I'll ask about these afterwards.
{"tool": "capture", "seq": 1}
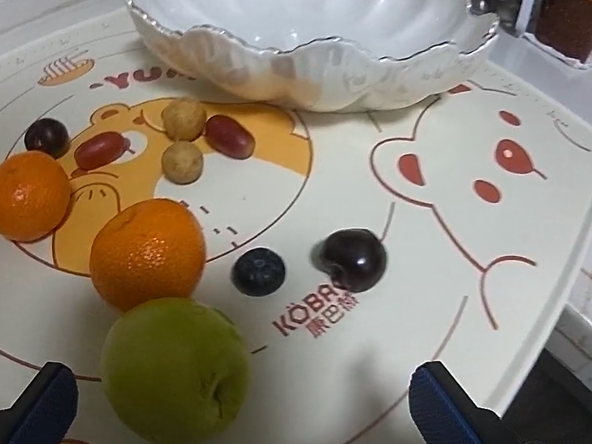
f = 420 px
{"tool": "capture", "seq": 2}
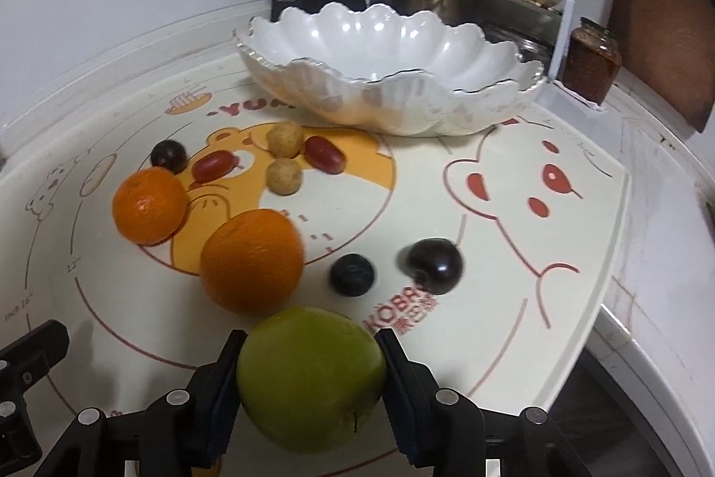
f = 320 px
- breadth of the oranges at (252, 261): 0.04 meters.
